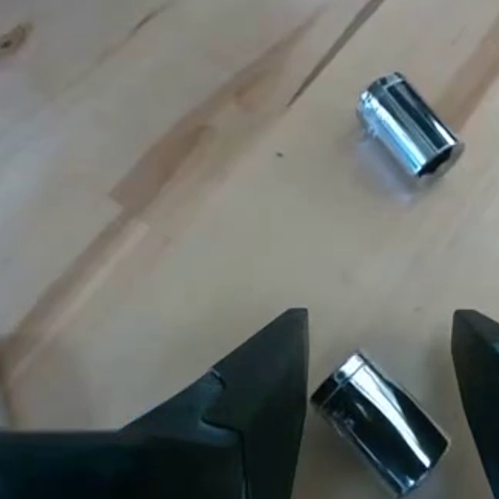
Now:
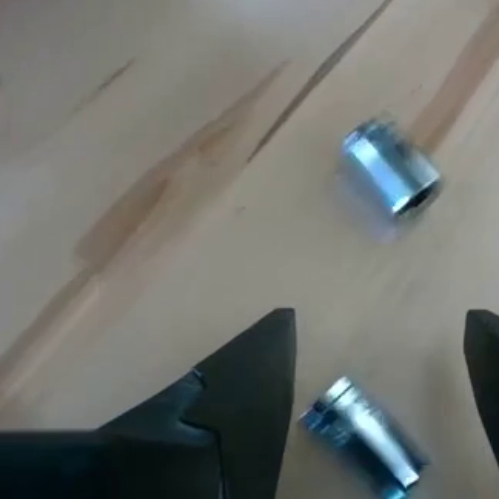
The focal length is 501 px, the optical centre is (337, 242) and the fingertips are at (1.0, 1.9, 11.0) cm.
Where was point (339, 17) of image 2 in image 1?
out of view
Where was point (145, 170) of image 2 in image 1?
[180, 116]
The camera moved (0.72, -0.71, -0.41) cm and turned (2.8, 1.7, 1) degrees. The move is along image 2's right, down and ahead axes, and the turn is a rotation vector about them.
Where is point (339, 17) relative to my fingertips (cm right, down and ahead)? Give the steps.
Match in image 1: out of view, so can't triangulate
Estimated depth ~ 17.1 cm
Right of the camera = (x - centre x) * depth / focal length = (339 - 337) * 17.1 / 501 = 0.1 cm
Down from the camera = (y - centre y) * depth / focal length = (17 - 242) * 17.1 / 501 = -7.7 cm
From the fingertips = (right, down, depth) - fingertips = (0.1, -7.7, 17.1) - (1.0, 1.9, 11.0) = (-0.9, -9.6, 6.1) cm
Between the fingers? no
